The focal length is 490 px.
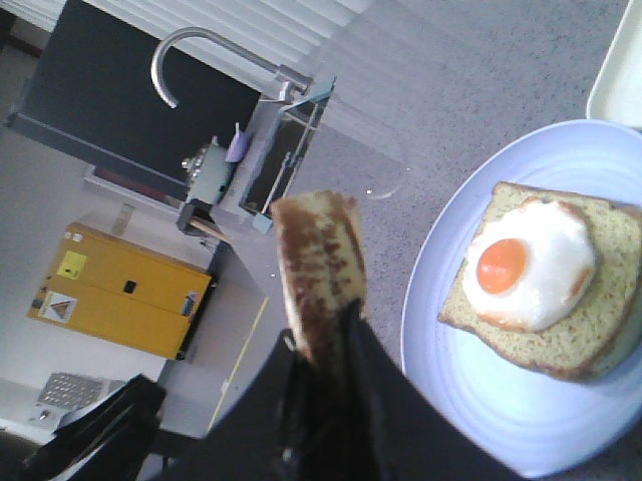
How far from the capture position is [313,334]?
0.324 ft

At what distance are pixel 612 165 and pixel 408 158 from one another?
0.308 m

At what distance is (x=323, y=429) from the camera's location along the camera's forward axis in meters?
0.091

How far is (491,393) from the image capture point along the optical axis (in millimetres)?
332

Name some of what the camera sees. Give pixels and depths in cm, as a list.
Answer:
- bread (321, 266): 10.8 cm

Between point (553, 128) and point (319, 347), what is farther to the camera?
point (553, 128)

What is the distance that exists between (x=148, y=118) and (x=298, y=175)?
3.954ft

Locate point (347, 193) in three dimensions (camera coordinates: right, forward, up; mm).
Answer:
(44, 730, 52)

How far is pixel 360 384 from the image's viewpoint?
8.7cm

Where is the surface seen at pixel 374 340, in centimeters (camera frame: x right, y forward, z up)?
(1.2, 10.3, -2.3)

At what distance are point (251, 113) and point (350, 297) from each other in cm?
205.7

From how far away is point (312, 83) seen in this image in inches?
49.99

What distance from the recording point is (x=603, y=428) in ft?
0.800

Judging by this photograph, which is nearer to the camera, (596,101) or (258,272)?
(596,101)

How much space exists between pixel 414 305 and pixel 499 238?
10.4cm

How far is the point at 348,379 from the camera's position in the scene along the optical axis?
95mm

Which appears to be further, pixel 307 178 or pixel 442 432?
pixel 307 178

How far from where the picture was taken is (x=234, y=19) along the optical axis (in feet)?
4.690
